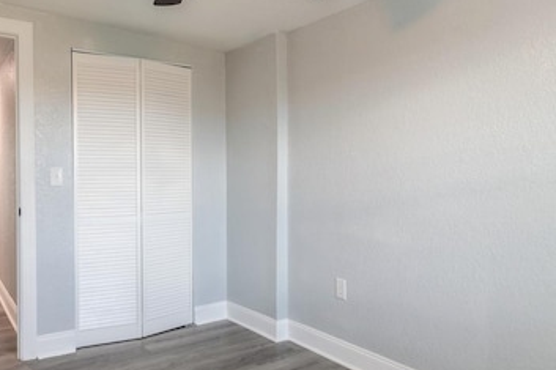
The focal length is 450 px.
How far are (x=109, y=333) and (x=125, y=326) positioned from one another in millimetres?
114

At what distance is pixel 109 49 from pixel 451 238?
2485 millimetres

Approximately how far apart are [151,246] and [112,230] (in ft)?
1.07

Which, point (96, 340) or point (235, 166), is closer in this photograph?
point (96, 340)

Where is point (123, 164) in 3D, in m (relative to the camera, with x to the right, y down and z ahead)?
(-1.11, -0.15, 3.18)

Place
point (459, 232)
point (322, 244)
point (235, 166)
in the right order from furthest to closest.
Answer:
point (235, 166) → point (322, 244) → point (459, 232)

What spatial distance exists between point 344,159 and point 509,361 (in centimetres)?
135

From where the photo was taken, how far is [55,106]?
2.87 metres

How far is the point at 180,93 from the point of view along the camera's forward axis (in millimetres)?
3456

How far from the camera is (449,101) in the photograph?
2345mm

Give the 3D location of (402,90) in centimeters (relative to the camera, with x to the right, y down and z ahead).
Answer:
(67, -52, 255)

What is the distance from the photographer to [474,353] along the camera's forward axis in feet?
7.45

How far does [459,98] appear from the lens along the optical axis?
2.31 metres

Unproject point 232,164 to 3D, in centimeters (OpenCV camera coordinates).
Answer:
(-38, -17, 368)

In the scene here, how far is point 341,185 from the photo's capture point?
2907mm

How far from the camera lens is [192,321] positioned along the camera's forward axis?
3.57 metres

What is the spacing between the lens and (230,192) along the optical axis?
371 cm

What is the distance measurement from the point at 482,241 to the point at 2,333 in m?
3.27

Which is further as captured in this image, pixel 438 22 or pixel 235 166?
pixel 235 166

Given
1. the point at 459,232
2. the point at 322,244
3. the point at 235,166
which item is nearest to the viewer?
the point at 459,232

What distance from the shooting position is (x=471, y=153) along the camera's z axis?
2.27 metres

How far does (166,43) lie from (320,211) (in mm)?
1717

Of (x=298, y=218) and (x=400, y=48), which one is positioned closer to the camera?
(x=400, y=48)
